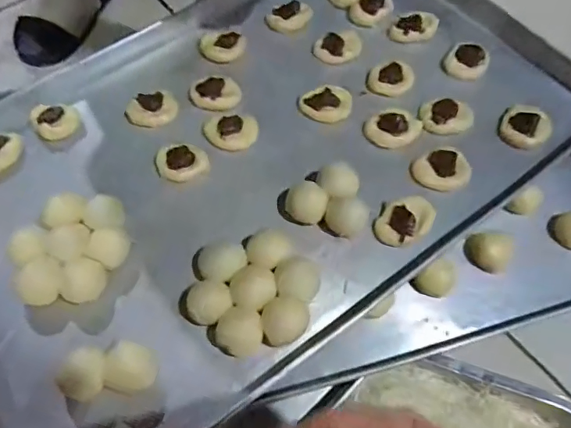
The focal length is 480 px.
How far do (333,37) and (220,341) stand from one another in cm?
41.1

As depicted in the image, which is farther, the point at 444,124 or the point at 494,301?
the point at 444,124

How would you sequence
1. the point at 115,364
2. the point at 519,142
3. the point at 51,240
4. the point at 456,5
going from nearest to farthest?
the point at 115,364 < the point at 51,240 < the point at 519,142 < the point at 456,5

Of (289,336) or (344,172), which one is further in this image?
(344,172)

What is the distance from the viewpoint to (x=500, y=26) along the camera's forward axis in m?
0.625

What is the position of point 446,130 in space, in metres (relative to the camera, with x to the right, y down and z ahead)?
(0.181, -0.093, 0.540)

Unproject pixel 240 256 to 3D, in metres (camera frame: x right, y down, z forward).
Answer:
(-0.043, 0.041, 0.460)

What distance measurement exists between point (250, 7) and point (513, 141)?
0.379 m

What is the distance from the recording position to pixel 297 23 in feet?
2.072

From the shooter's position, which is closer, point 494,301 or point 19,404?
point 19,404

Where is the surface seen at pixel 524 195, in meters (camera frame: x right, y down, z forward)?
(0.265, -0.020, 0.532)

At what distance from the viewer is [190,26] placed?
0.628 m

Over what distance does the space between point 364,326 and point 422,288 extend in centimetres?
7.0

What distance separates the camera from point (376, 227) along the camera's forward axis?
48.8 cm

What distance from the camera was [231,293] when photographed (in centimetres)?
43.9

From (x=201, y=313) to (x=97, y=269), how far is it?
0.387 feet

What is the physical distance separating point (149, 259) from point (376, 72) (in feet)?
1.141

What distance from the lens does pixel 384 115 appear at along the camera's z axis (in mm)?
548

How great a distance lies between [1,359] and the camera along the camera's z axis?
1.418ft

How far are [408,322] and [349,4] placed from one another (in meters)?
0.425

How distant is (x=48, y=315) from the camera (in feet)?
1.462

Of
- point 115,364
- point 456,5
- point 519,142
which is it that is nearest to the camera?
point 115,364

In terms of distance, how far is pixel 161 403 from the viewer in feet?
1.354
